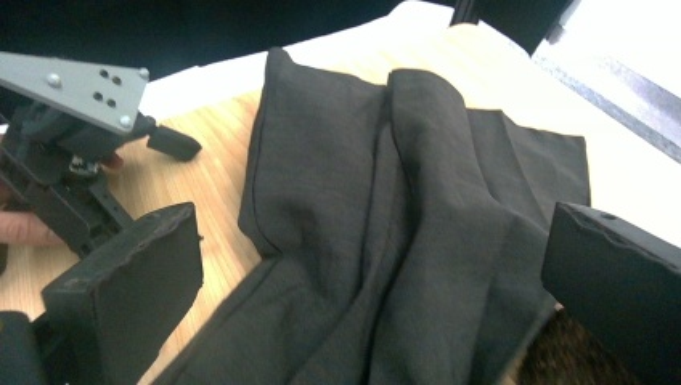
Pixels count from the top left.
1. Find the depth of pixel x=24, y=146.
Roughly 19.9 cm
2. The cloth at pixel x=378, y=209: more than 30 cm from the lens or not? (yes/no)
No
